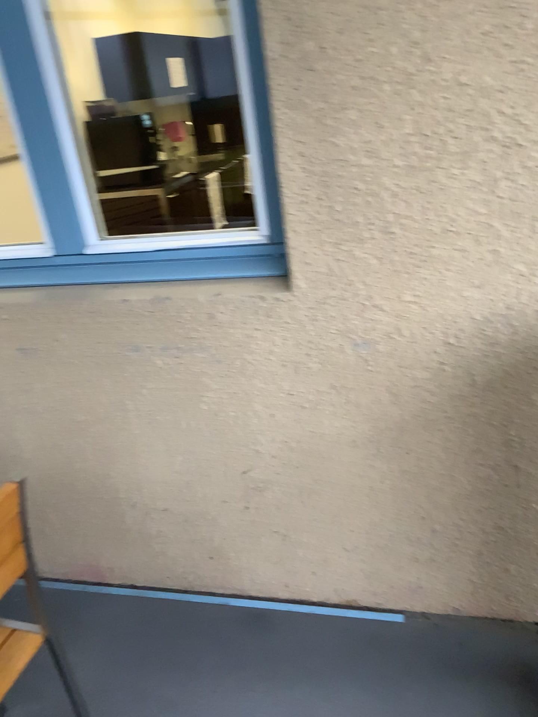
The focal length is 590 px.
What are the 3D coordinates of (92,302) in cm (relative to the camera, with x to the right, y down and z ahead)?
(-46, -13, 155)

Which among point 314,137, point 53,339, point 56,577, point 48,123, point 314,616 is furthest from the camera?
point 56,577

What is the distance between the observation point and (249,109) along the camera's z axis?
142 centimetres

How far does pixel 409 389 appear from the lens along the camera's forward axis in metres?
1.43

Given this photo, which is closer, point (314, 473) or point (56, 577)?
point (314, 473)

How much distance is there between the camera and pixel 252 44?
1341mm

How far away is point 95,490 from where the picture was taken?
1.83 metres

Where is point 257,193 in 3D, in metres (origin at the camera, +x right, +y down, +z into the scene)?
(-0.03, -0.40, 1.50)

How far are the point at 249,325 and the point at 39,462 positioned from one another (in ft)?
2.86

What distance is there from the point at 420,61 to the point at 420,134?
131 millimetres

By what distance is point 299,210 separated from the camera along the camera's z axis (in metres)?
1.30

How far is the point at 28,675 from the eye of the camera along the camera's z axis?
62.6 inches

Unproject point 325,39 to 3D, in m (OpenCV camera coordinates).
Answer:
(0.11, -0.60, 1.15)

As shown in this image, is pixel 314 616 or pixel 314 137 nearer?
pixel 314 137

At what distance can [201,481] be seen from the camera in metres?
1.71

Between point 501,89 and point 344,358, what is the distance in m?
0.65

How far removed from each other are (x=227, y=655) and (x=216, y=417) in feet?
2.23

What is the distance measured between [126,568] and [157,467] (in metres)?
0.45

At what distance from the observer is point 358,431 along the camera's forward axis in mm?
1511

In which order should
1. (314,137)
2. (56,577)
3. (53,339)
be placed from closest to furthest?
(314,137) → (53,339) → (56,577)

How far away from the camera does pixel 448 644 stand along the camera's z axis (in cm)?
161

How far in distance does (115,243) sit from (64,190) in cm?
19

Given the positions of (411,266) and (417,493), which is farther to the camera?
(417,493)
